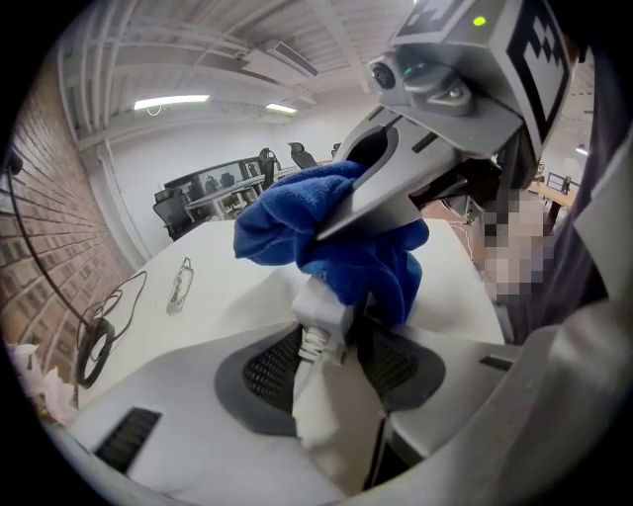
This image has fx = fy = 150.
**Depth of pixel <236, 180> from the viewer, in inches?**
It's 141.3in away.

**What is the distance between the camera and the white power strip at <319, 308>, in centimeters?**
It's about 7.1cm away.

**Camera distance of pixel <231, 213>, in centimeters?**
It's 305.7cm away.

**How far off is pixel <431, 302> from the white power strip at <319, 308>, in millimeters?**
They're about 116mm apart.

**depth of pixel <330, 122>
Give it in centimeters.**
Roughly 380.4cm.

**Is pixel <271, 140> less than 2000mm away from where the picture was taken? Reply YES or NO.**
NO

